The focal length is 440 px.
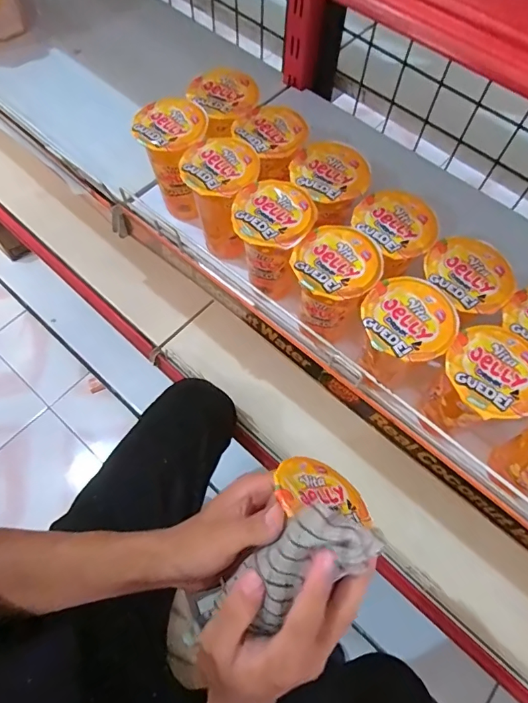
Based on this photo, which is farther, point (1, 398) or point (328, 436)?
point (1, 398)

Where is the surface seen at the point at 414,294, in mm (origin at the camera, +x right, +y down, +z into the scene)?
(117, -45, 342)

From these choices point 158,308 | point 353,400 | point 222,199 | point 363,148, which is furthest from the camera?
point 158,308

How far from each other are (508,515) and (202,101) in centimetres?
48.2

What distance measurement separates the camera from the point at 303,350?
17.23 inches

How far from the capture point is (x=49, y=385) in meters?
1.216

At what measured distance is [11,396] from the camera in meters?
1.217

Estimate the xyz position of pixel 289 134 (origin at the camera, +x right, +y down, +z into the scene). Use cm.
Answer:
(2.5, -20.8, 42.1)

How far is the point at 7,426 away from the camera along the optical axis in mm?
1188

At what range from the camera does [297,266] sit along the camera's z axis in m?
0.351

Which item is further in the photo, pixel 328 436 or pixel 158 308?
pixel 158 308

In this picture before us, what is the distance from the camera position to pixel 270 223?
0.371m

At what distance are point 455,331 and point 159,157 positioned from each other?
0.310 metres

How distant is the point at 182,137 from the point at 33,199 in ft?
2.339

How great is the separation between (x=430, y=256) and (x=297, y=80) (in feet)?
1.352

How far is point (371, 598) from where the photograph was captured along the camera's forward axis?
0.912m

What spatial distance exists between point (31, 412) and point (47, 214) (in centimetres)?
54.5

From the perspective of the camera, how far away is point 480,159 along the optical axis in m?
0.547

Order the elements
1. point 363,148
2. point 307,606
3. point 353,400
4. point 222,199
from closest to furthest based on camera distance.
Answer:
point 307,606 → point 222,199 → point 353,400 → point 363,148

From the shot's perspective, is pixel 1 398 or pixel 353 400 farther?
pixel 1 398

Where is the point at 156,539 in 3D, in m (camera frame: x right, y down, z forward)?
(-0.084, 0.147, 0.342)

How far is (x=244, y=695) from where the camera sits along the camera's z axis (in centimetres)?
28.4

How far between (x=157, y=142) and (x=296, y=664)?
0.429m
